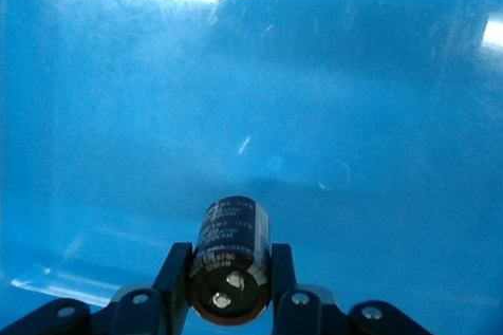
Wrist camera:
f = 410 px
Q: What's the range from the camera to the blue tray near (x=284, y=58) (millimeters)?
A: About 186 mm
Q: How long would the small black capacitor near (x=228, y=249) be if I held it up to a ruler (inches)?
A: About 1.9 in
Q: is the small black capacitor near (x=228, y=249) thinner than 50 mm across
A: Yes
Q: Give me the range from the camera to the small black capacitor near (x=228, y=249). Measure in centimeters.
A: About 13.7 cm
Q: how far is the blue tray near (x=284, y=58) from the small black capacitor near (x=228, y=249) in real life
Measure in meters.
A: About 0.090 m
